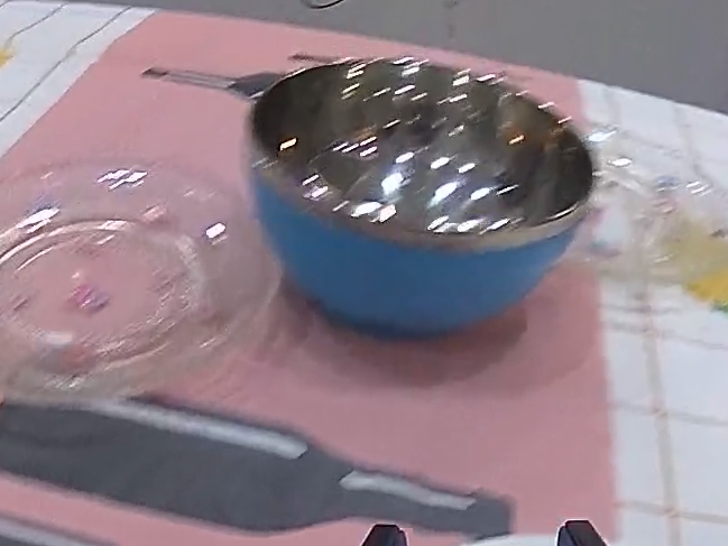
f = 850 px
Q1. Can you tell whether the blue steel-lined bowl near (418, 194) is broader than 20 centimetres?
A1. no

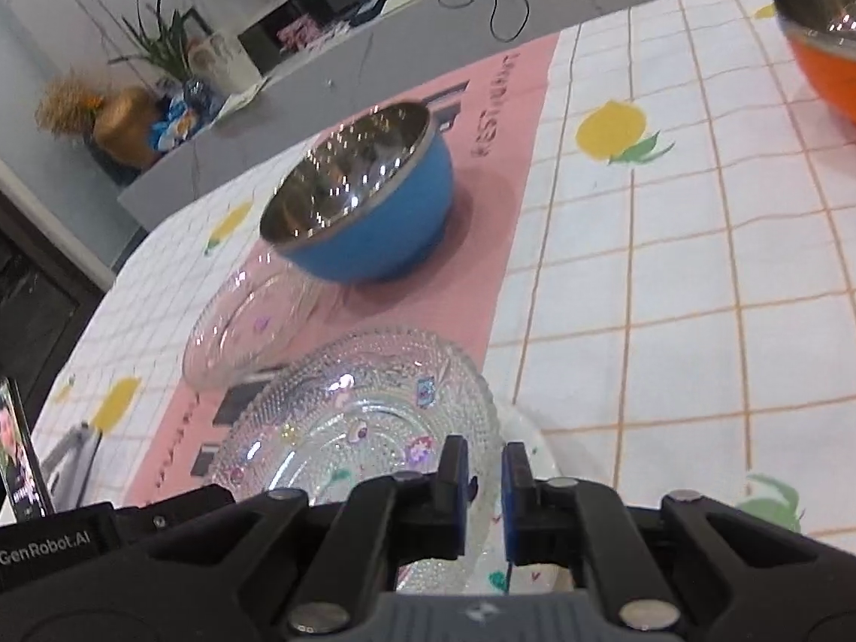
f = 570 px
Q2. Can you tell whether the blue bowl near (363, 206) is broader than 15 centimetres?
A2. no

